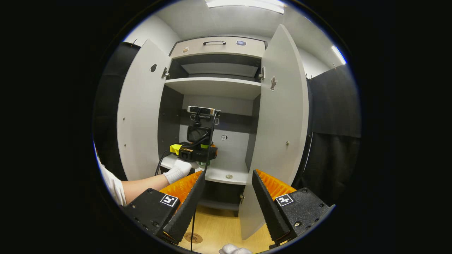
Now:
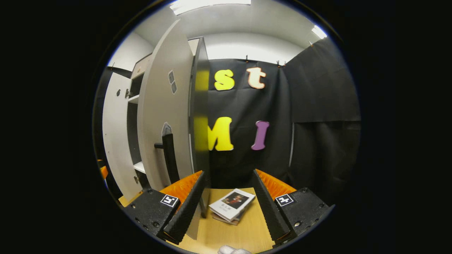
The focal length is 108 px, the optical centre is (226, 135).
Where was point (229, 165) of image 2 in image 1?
hidden
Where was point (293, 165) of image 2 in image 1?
[306, 170]
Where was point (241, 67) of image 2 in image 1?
hidden
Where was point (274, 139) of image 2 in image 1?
hidden
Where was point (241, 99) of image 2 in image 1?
hidden
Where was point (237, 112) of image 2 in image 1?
hidden
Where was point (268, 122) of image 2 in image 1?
hidden
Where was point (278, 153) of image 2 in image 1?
hidden
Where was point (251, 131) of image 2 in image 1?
hidden
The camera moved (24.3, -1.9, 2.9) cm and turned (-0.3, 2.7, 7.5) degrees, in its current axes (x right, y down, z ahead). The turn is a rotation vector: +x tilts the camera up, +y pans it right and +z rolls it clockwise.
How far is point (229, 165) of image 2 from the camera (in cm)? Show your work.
Match in image 1: hidden, so can't triangulate
Depth by eye ≈ 94.0 cm
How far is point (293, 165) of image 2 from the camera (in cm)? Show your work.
Match in image 1: (306, 170)
Lens distortion: too large to triangulate
Depth by eye ≈ 88.6 cm
